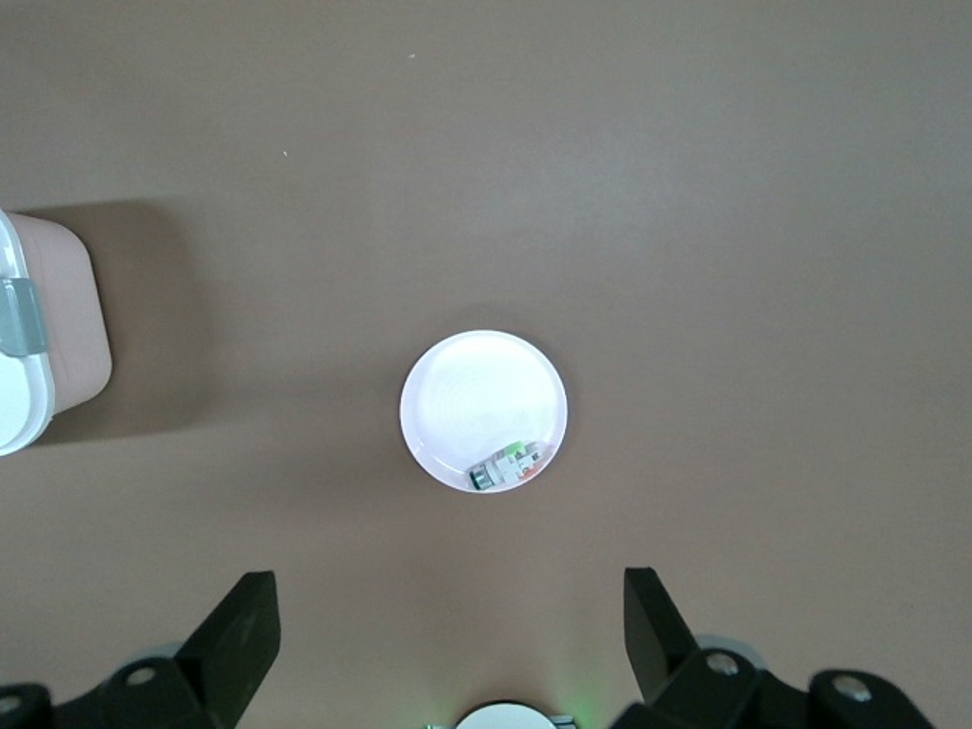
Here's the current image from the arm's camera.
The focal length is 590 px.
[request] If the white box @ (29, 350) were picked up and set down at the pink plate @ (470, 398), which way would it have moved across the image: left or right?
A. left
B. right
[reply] B
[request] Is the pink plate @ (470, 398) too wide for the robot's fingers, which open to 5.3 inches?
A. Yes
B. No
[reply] A
